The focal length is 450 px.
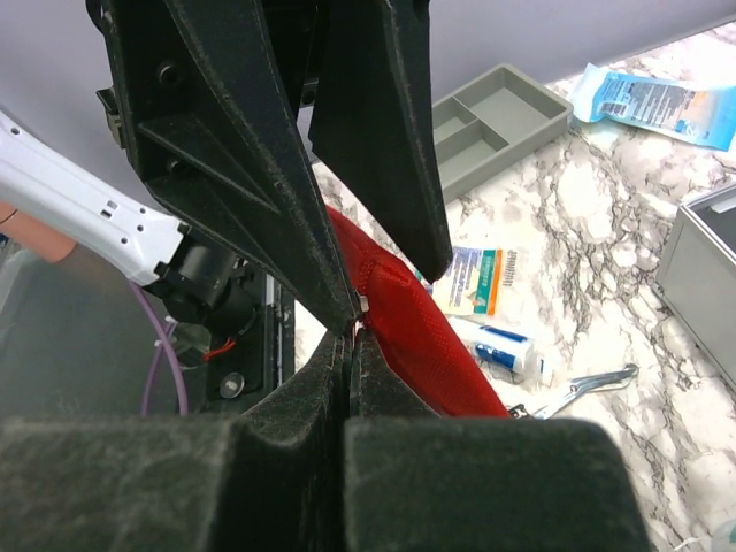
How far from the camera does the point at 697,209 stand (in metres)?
0.33

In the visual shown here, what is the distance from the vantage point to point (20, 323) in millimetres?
705

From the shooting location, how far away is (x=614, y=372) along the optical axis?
38.7 cm

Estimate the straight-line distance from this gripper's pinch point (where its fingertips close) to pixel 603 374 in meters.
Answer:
0.32

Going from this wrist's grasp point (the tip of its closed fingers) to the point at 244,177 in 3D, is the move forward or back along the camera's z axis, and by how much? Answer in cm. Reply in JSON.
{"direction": "back", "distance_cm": 3.0}

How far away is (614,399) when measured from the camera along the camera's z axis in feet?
1.24

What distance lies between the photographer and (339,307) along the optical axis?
0.12 meters

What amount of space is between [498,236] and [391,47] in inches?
15.99

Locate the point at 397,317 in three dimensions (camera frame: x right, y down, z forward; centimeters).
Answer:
(0.8, 1.2, 14.1)

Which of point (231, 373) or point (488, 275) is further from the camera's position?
point (231, 373)

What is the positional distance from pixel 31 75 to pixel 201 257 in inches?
15.10

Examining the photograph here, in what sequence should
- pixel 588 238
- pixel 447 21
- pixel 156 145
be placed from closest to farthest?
pixel 156 145
pixel 588 238
pixel 447 21

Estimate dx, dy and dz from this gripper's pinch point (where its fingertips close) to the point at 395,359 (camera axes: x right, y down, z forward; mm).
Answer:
(14, 7, 3)

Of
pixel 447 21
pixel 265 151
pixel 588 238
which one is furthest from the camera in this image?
pixel 447 21

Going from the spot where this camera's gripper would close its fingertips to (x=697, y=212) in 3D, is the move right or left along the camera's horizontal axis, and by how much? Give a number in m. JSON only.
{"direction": "right", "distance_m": 0.243}

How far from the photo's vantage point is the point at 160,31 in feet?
0.35

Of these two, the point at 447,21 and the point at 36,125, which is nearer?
the point at 447,21

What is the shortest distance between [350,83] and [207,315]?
0.40 m

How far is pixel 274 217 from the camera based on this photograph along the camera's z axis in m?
0.12

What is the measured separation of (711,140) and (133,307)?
0.74m

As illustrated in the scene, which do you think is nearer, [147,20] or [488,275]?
[147,20]

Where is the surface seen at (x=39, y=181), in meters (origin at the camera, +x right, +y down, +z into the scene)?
(-0.284, -0.084, 0.381)

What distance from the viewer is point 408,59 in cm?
12.4

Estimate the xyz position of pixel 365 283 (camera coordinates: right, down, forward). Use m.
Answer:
(-0.002, 0.001, 0.141)

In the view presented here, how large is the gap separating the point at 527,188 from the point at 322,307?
1.515 feet

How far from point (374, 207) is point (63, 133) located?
0.69 m

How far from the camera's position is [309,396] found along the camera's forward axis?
0.09 metres
